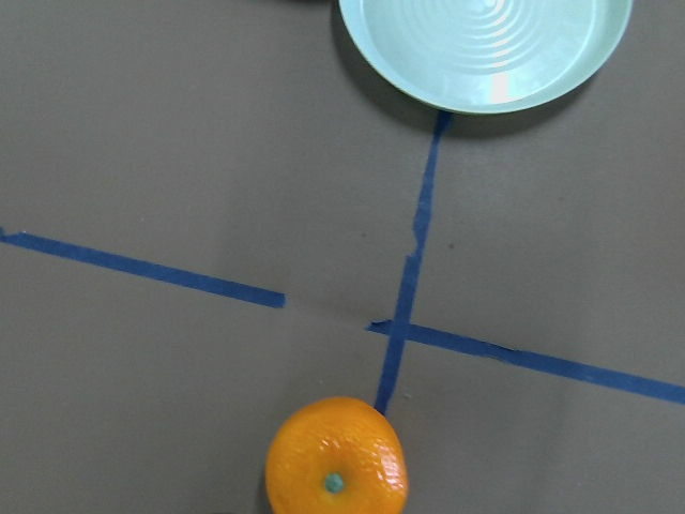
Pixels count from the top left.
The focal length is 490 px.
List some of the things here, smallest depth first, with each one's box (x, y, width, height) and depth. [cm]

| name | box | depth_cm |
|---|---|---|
| orange fruit | [265, 397, 144, 117] | 23.8 |
| light blue plate | [340, 0, 293, 114] | 32.1 |

